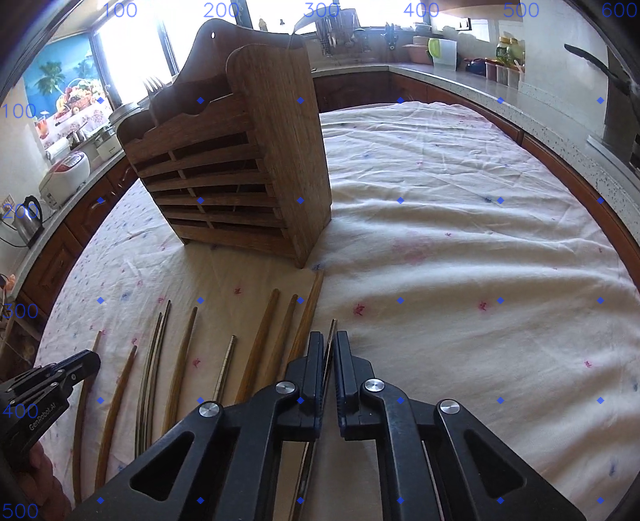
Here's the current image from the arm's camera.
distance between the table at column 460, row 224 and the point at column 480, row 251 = 29mm.
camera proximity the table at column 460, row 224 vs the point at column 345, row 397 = The point at column 345, row 397.
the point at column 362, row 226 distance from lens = 178mm.
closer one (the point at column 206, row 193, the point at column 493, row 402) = The point at column 493, row 402.
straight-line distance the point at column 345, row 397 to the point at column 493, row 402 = 78mm.
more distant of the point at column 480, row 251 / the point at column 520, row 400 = The point at column 480, row 251.
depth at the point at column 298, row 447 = 93mm.
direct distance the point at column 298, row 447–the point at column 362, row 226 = 148mm.
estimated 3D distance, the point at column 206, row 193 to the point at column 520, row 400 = 218mm.
